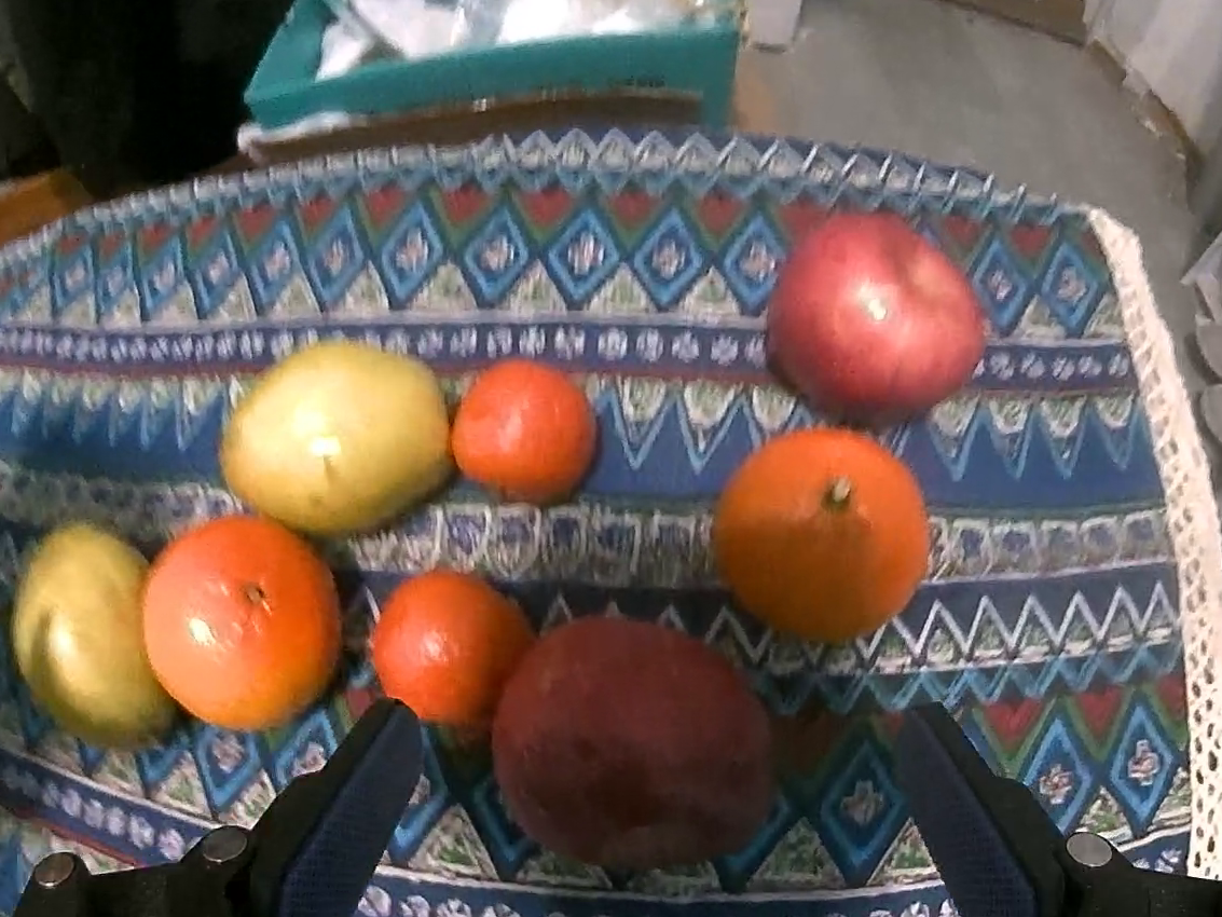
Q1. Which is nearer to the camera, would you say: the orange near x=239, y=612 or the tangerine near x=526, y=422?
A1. The orange.

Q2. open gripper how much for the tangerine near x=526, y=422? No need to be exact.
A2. 5 cm.

